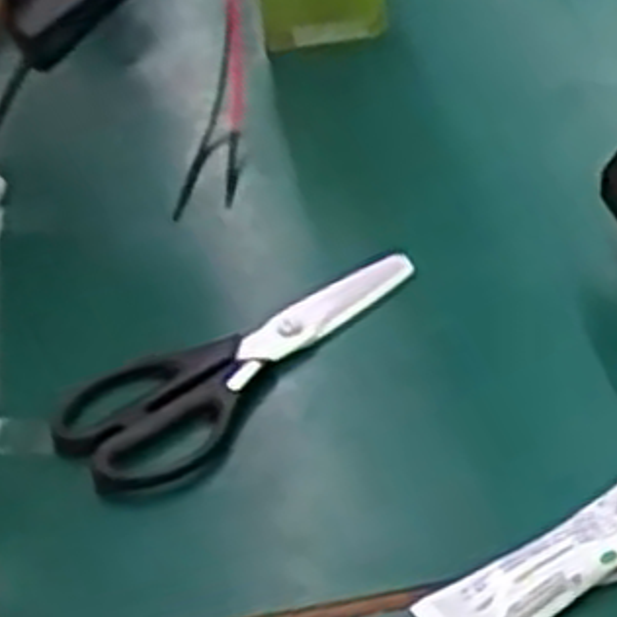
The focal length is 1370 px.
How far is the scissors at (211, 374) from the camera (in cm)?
64.5
